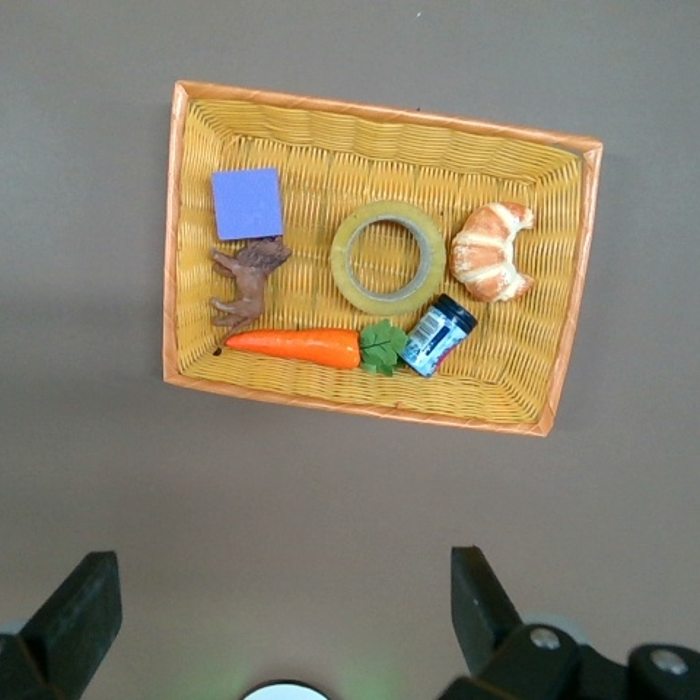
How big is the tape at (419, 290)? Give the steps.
Physical span ~ 11.0 cm
Opposite edges: (330, 258), (445, 258)
Span in the image = 445 - 330 = 115 px
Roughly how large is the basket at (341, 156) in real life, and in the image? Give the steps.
Physical span ~ 39.4 cm
Opposite edges: (167, 233), (582, 288)
Span in the image = sqrt((582 - 167)**2 + (288 - 233)**2) = 419 px
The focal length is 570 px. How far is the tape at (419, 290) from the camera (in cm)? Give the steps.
Distance from the camera = focal length * physical span / span in the image = 570 * 11.0 / 115 = 54.5 cm
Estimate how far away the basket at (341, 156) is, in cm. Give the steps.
Distance from the camera = focal length * physical span / span in the image = 570 * 39.4 / 419 = 53.6 cm
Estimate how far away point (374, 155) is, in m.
0.559
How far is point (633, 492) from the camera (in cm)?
63.6
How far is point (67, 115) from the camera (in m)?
0.564
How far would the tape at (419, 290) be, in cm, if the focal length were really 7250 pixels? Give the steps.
Distance from the camera = focal length * physical span / span in the image = 7250 * 11.0 / 115 = 693.5 cm
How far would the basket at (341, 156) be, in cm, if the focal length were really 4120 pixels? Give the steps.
Distance from the camera = focal length * physical span / span in the image = 4120 * 39.4 / 419 = 387.4 cm
